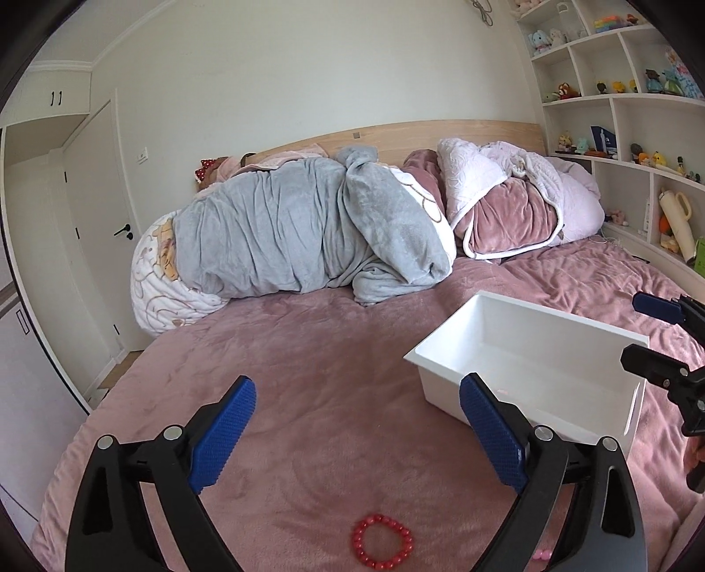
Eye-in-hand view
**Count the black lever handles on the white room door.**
There is one black lever handle on the door.

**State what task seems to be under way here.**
Grippers seem to be picking up small beaded items, perhaps to place them in the white bin.

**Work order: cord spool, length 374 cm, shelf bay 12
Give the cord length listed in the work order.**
374 cm

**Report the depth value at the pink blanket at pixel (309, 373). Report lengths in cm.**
50.4

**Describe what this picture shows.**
A bedroom with a pink-covered bed holding piled bedding, a white bin and a red beaded bracelet, with black and blue grippers in front and shelves of small toys on the right.

